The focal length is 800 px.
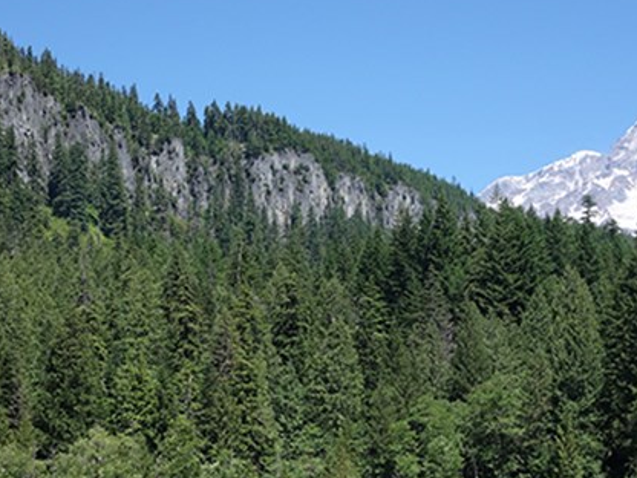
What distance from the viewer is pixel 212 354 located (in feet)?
259

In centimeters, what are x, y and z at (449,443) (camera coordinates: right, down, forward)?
(1211, 1892, 7175)

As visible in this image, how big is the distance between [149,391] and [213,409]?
684 cm

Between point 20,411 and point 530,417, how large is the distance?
48.5m

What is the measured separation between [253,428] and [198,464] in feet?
26.5

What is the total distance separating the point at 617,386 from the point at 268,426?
32.3m

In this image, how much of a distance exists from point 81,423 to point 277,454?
63.1 ft

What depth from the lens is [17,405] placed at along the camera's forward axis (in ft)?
258

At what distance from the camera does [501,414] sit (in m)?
69.0

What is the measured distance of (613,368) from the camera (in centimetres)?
6270

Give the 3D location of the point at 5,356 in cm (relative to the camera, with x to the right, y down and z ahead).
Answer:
(-3030, 1168, 7966)

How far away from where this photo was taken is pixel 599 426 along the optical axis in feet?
210

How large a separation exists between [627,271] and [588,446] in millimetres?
21621

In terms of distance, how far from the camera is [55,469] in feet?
206

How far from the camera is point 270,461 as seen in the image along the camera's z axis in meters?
74.2

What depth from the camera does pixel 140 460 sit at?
6412 cm

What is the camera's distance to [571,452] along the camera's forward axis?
2427 inches

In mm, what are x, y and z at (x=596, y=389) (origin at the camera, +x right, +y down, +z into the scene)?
(23974, 13015, 66660)
